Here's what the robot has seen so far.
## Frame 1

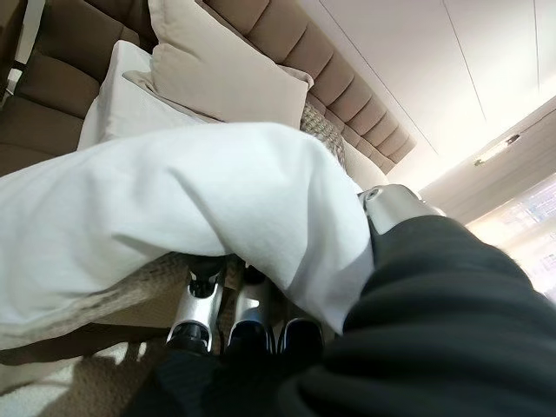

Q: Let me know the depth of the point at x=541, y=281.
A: Close to 2.198 meters.
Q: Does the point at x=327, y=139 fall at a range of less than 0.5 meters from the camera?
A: nope
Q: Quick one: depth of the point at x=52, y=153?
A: The camera is 0.621 meters from the point at x=52, y=153.
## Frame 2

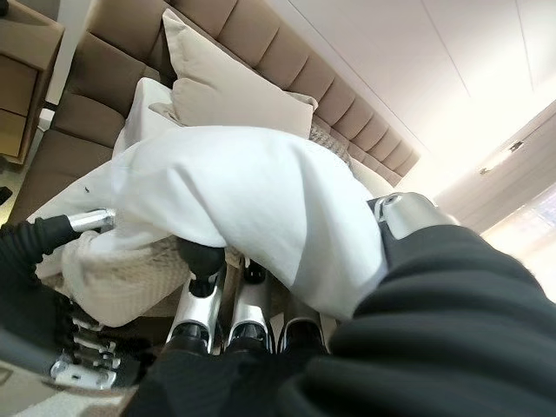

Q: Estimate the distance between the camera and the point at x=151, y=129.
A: Maybe 0.712 meters.
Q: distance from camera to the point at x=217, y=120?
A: Approximately 0.861 meters.
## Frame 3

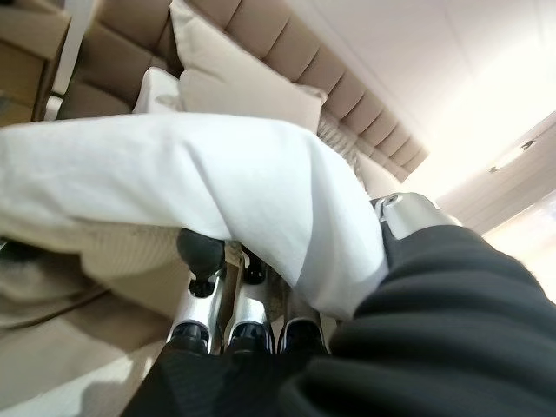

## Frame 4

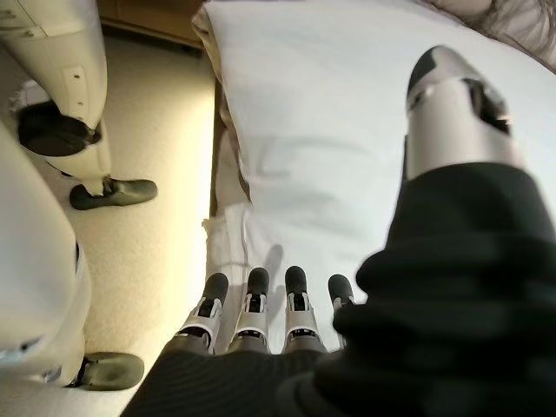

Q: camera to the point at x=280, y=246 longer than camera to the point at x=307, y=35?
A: nope
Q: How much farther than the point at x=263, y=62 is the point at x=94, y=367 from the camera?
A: 0.076 meters, approximately.
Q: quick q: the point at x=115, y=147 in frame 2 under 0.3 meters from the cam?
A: nope
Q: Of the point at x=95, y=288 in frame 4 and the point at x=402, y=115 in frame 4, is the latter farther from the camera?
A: nope
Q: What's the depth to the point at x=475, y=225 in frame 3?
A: It's 2.502 meters away.
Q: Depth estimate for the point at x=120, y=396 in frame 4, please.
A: I'd say 0.495 meters.
